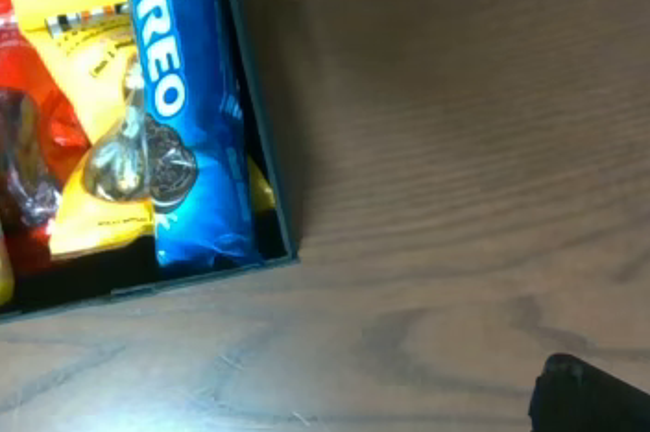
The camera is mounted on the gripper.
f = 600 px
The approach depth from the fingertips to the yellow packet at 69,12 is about 24.3 centimetres.
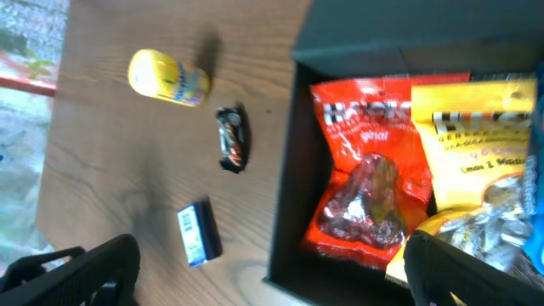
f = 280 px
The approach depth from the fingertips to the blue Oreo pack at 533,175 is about 4.8 centimetres.
